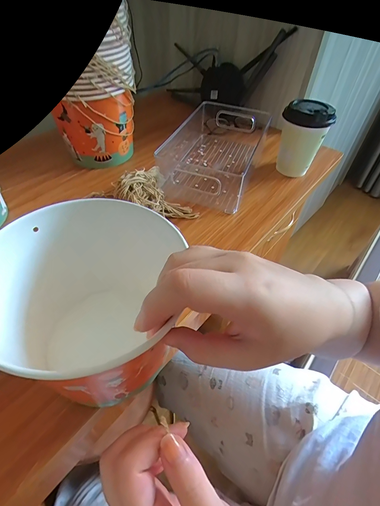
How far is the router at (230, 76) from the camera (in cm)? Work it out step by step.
Edges: (174, 46), (297, 28)
Actual size ≈ 30.2 cm
Size in the image = √((297 − 174)² + (46 − 28)²) = 124 px
Focal length ≈ 270 px
Distance = focal length × actual size ÷ size in the image = 270 × 30.2 ÷ 124 = 65.8 cm
